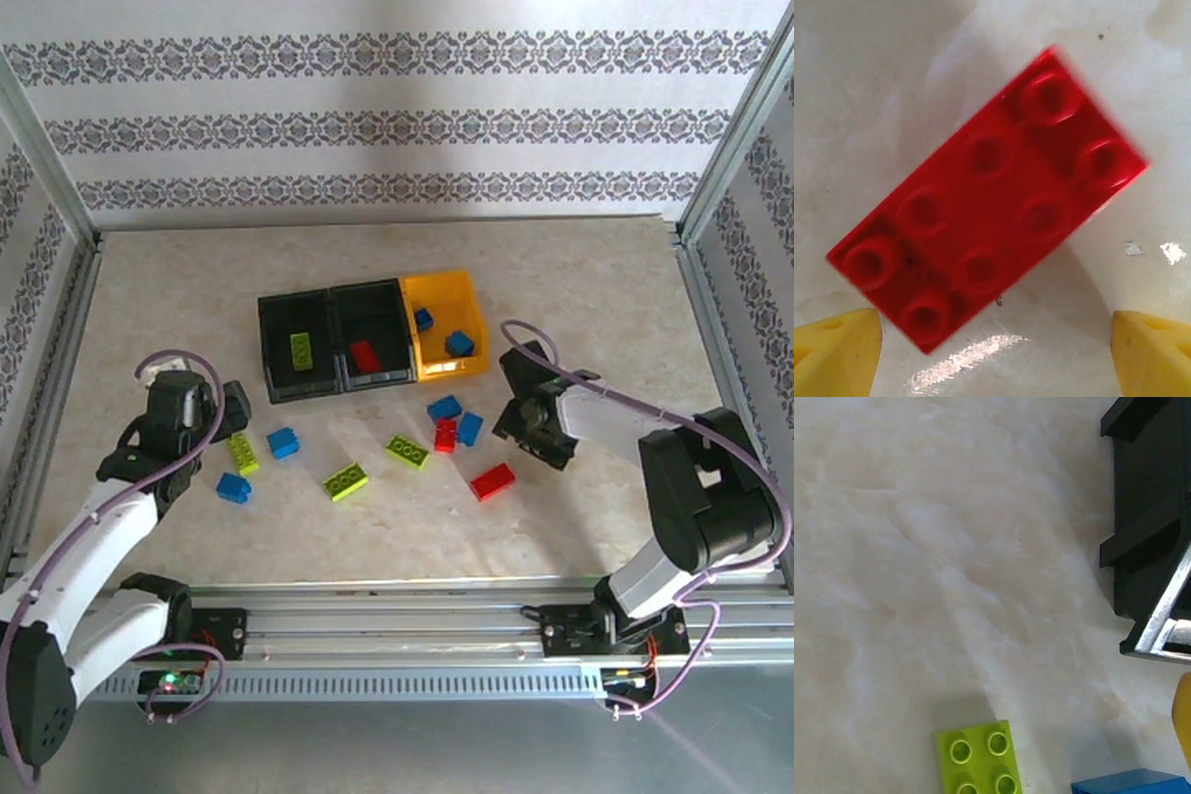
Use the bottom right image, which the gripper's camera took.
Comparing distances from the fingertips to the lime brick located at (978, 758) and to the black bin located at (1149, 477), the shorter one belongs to the lime brick.
